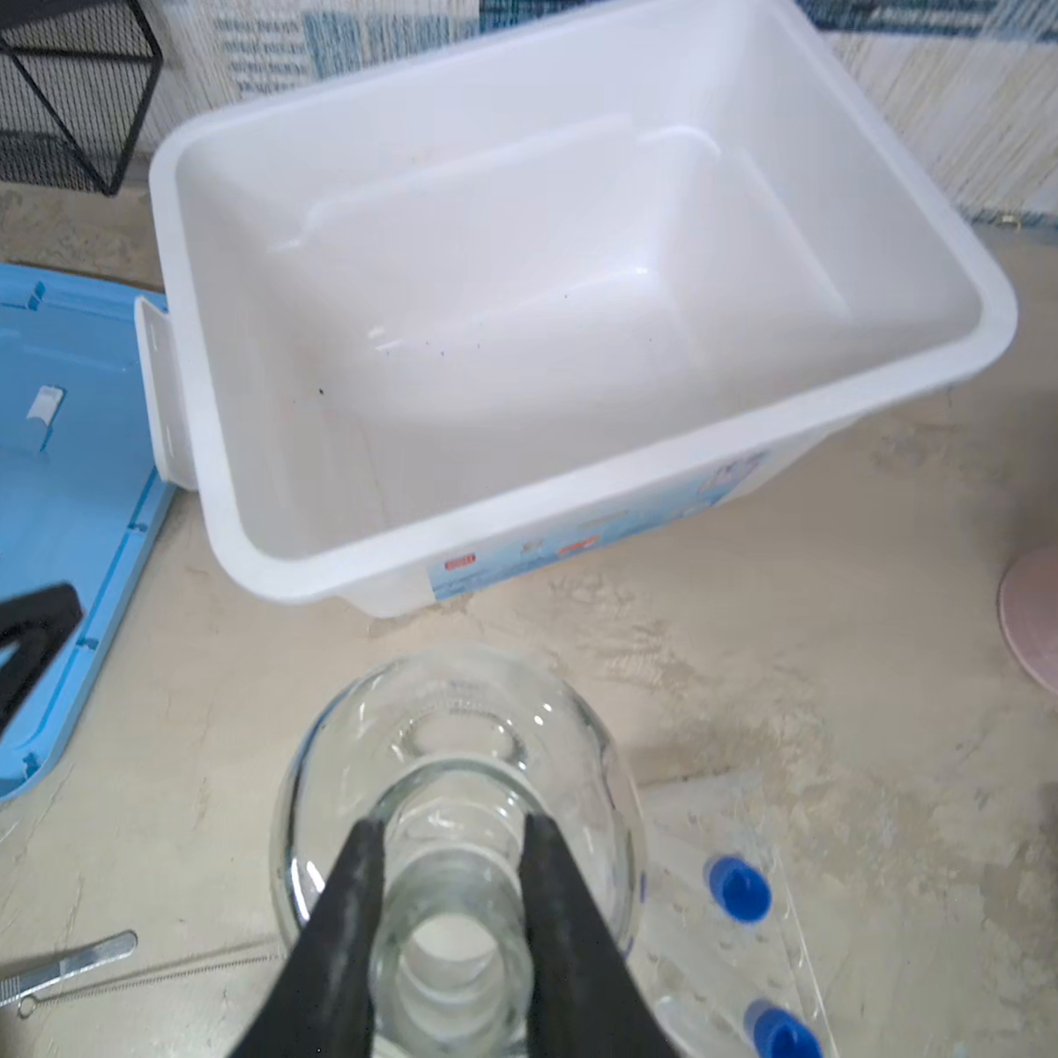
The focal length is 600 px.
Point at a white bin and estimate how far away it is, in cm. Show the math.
Pixel: (202, 368)
Edge pixels: (149, 417), (914, 159)
Size in pixels = √((914 - 149)² + (417 - 159)²) = 807 px
Real size ≈ 35.0 cm
Distance = focal length × real size / size in pixels = 600 × 35.0 / 807 = 26.0 cm
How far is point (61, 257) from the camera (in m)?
0.493
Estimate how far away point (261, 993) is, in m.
0.317
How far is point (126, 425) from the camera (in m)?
0.429
